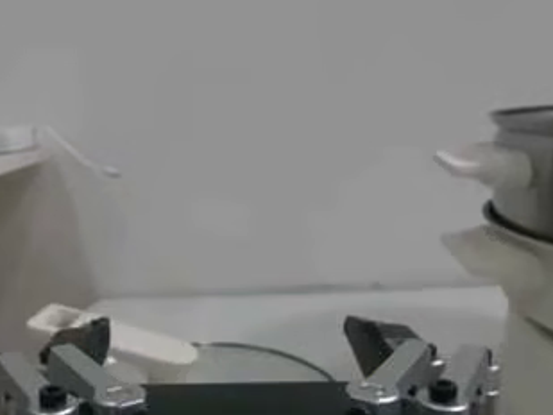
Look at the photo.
Give an estimate of the distance between the spot at pixel [267, 349] and the spot at pixel [530, 330]. [centimetres] 27.0 cm.
Give an estimate of the distance between the spot at pixel [255, 206] and the spot at pixel [115, 40]. [centimetres] 27.1 cm.
Give an estimate of the distance between the spot at pixel [296, 276] and the spot at pixel [269, 88]. [centimetres] 23.7 cm.
In this picture, how far from the camera is the spot at pixel [267, 349]? [centimetres] 59.5 cm.
Give me the depth of the spot at pixel [296, 276]. [centimetres] 75.9 cm.
The spot at pixel [115, 40] or the spot at pixel [530, 330]: which one is nearer the camera? The spot at pixel [530, 330].
I want to know how far the spot at pixel [145, 50] is from the camera. [centimetres] 70.8 cm.
Is the spot at pixel [269, 88] less than 30 cm from the camera? Nope.
